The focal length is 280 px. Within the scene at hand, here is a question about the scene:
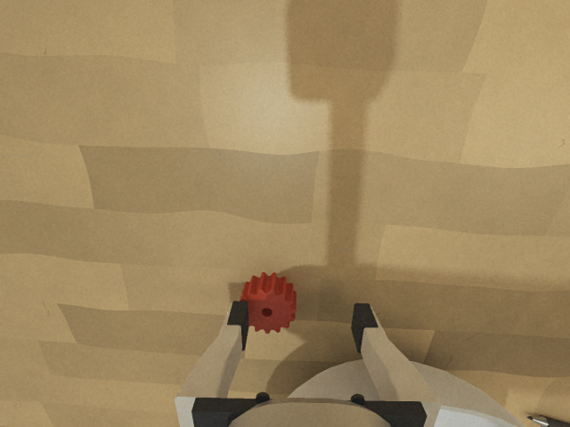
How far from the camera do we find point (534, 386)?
20.6 centimetres

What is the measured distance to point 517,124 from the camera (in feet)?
0.43

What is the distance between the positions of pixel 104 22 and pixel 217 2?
0.05 meters

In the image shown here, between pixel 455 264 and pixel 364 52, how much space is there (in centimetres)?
12.9

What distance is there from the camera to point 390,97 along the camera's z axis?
12.9 cm

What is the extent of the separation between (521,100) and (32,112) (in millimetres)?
237

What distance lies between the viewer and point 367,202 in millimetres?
152

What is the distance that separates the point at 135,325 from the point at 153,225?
8.6cm

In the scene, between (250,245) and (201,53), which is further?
(250,245)

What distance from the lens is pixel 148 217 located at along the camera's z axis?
16.2cm

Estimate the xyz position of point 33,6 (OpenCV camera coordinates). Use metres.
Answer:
(-0.110, -0.091, 0.121)

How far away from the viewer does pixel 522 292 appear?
0.563ft

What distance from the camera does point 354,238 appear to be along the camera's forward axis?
0.16m

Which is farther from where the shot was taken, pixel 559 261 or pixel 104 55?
pixel 559 261

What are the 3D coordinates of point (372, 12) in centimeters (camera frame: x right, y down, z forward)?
(3.7, -8.5, 11.6)

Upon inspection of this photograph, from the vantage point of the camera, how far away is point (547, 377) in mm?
202

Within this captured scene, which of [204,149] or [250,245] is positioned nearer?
[204,149]
